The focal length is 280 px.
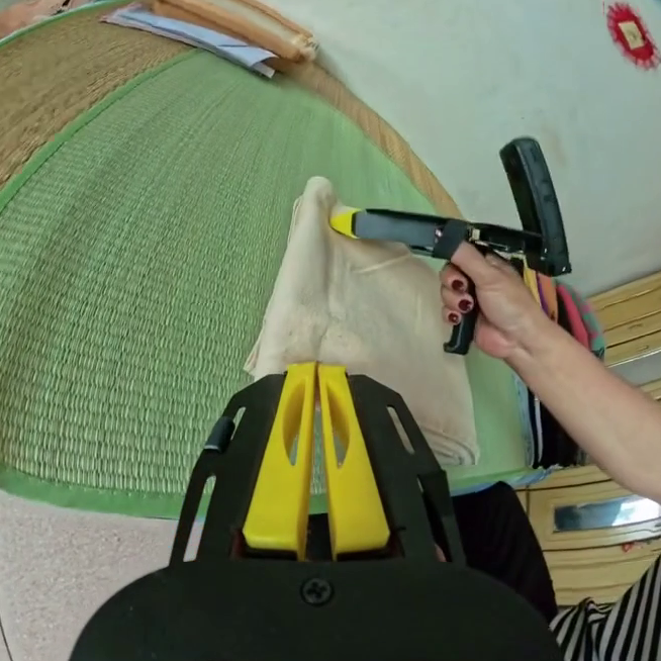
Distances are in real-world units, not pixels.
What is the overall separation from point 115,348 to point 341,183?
33.4cm

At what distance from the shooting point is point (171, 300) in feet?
0.509

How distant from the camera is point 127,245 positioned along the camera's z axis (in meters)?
0.145

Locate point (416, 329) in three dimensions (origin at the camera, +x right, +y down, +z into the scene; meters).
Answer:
(0.095, -0.002, 0.306)

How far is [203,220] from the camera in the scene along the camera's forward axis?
0.191 meters

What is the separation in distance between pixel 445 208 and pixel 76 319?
2.805 feet

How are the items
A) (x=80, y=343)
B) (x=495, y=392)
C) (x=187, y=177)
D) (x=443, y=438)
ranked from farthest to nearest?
(x=495, y=392) > (x=443, y=438) > (x=187, y=177) > (x=80, y=343)

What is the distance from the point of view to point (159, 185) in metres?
0.172

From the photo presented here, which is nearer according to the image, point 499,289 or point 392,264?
point 499,289

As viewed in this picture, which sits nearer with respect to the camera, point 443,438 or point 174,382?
point 174,382

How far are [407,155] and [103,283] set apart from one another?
0.797 m

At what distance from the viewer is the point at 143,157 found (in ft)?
0.551

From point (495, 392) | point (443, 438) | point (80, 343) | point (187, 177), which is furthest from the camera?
point (495, 392)

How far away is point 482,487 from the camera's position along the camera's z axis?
0.387m

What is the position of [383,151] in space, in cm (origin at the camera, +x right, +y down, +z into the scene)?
(11.7, -39.4, 55.8)

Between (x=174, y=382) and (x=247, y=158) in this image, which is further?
(x=247, y=158)

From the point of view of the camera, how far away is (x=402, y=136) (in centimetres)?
73.2

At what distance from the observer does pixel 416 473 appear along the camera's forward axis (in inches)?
2.84

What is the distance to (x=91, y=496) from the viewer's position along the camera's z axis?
0.087m

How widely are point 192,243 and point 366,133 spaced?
52.7 cm

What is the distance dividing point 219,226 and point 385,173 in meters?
0.420

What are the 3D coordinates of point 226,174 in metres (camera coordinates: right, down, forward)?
(-0.087, -0.140, 0.222)

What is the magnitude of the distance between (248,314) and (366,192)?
0.305 metres
